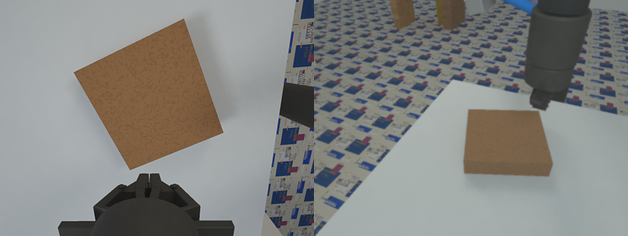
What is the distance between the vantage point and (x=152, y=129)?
9.81 inches

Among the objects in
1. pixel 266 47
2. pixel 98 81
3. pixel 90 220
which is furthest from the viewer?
pixel 90 220

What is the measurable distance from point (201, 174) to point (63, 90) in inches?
11.01

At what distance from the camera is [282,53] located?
25.8 centimetres

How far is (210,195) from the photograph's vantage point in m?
0.34

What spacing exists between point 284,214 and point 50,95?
6.442ft

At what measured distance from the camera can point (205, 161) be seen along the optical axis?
31.3cm

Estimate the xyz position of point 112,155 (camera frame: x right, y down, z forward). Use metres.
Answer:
(-0.079, 0.066, 0.306)

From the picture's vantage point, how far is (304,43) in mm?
1066

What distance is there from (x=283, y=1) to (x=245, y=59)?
0.09m

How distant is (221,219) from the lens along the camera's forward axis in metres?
0.36

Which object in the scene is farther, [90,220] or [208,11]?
[90,220]

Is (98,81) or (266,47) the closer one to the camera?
(98,81)

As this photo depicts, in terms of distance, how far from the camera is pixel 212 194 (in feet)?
1.11

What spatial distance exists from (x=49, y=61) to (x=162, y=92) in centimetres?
17.7

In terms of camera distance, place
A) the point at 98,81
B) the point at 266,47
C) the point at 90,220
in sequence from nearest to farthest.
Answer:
the point at 98,81 < the point at 266,47 < the point at 90,220

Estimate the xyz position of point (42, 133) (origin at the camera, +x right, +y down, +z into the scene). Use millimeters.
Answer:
(-195, 27, 290)

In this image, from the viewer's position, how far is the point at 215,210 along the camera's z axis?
1.149 ft

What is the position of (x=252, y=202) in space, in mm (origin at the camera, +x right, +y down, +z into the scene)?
(191, 169, 346)

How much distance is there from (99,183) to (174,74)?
245mm

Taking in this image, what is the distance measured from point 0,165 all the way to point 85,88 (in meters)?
0.23

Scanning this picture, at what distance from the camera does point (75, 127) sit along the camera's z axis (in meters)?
0.29
